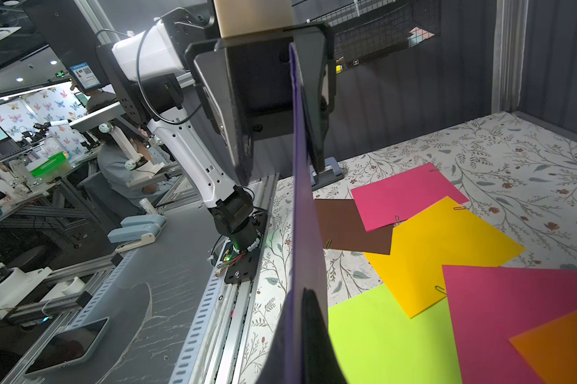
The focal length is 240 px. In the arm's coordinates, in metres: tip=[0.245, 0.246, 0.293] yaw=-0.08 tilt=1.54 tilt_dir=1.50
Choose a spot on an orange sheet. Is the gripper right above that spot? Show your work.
Orange sheet: at (572, 345)
Where the gripper would land: (305, 304)
Offset right in the image ≈ 0.224 m
Offset up in the image ≈ 0.086 m (as if seen from straight overhead; perspective puts the point's pixel below the landing spot)
Image right, in the arm's axes = (cos(yaw), sin(yaw)) = (cos(-0.08), sin(-0.08)) = (0.997, -0.080)
Image up, in the arm's axes = (-sin(yaw), cos(yaw)) = (0.080, 0.997)
Move = offset right × image right + offset up × image up = 0.224 × (0.997, -0.080) + 0.086 × (0.080, 0.997) = (0.230, 0.068) m
New position = tip + move = (0.245, 0.246) + (0.230, 0.068) = (0.475, 0.314) m
Distance to move = √(0.230² + 0.068²) = 0.240 m
Lined up (within 0.02 m)? 0.240 ≥ 0.02, so no
